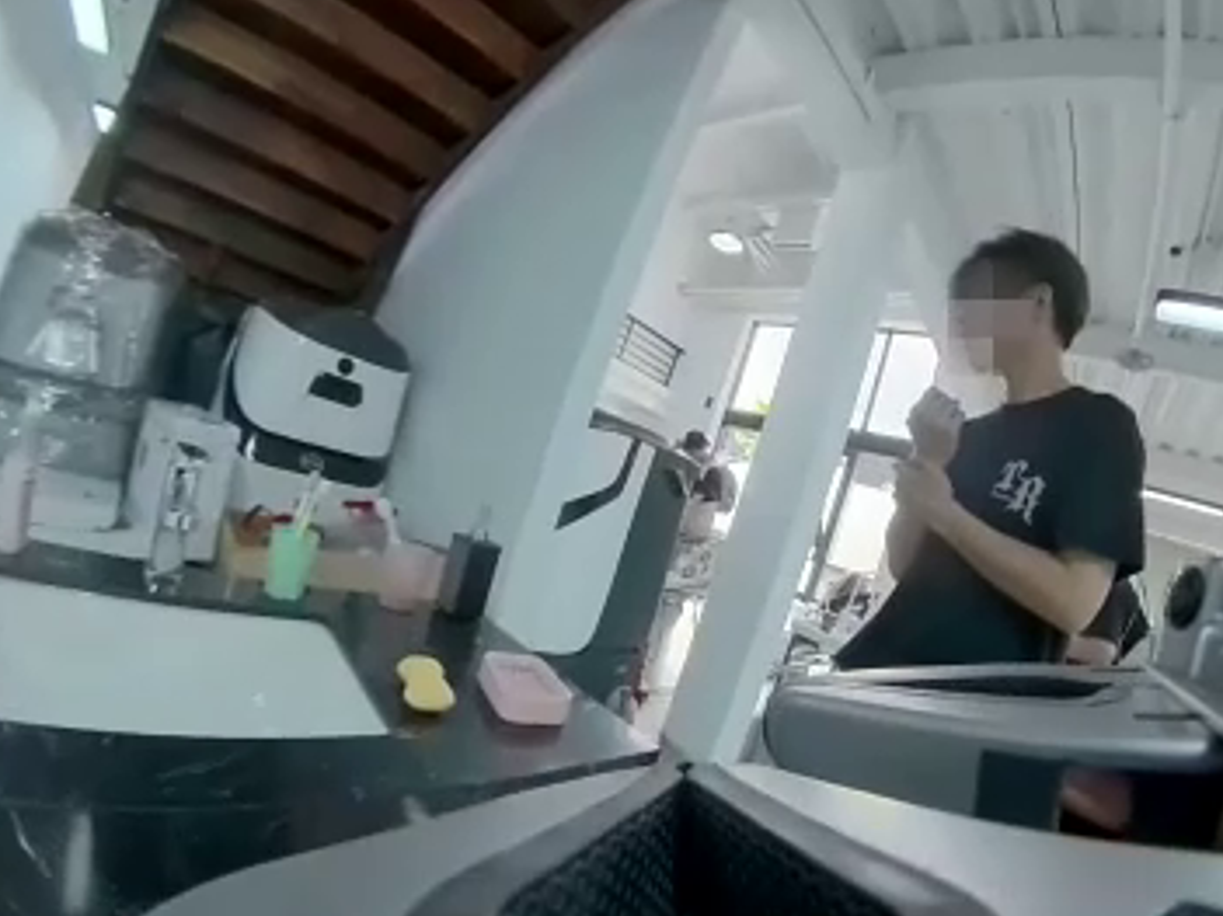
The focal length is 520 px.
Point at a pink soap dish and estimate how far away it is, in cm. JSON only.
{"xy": [520, 684], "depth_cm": 59.6}
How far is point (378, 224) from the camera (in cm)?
203.2
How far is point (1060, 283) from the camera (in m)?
0.758
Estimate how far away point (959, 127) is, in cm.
168.2
